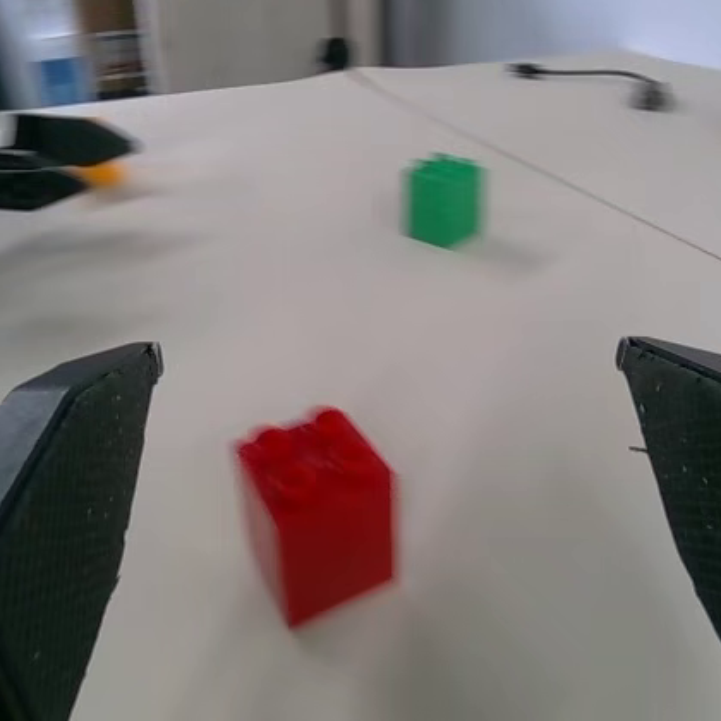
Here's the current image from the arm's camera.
In the camera view, does sliding the red cube @ (315, 481) away from the green cube @ (442, 184) mean moving it left or right? Format: JSON
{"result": "left"}

If a banner gradually covered the image from the top down, which of the red cube @ (315, 481) or the green cube @ (442, 184) would be hidden first? Format: JSON
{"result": "the green cube"}

If this photo were flipped top-to-bottom, would the green cube @ (442, 184) be to the right or left of the red cube @ (315, 481)? Format: JSON
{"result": "right"}

If a scanner read this picture from top to bottom, which of the red cube @ (315, 481) or the green cube @ (442, 184) would get scanned first? Format: JSON
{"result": "the green cube"}

